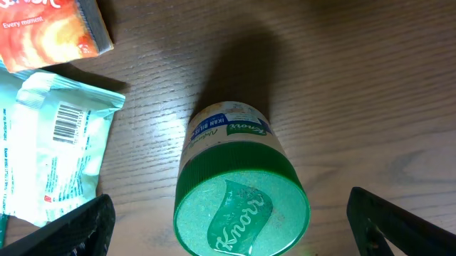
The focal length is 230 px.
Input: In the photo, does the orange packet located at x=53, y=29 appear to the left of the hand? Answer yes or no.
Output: Yes
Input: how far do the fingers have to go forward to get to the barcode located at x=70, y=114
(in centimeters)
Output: Something like 6.0 centimeters.
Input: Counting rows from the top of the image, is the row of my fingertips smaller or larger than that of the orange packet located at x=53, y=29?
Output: The row number is larger for the fingertips.
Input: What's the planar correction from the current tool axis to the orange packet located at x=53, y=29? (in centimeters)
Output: It's 8.7 centimeters left and 6.8 centimeters up in the gripper's frame.
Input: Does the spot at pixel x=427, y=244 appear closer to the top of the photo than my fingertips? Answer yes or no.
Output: No.
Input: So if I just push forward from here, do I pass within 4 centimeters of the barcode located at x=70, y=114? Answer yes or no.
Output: No
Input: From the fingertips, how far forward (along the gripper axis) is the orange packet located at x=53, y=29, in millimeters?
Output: 52 millimeters along the approach axis.
